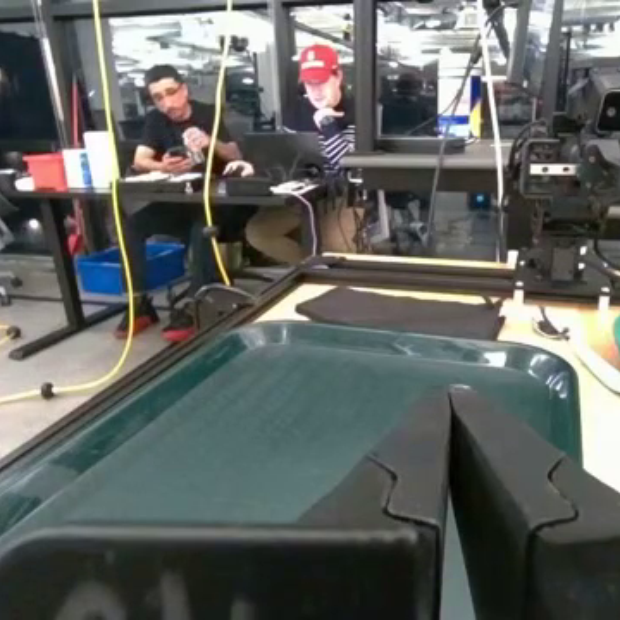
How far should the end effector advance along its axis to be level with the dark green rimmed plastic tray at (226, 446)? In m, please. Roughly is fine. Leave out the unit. 0.27
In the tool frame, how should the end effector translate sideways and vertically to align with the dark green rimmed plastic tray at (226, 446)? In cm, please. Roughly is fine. 13 to the left, then 19 down
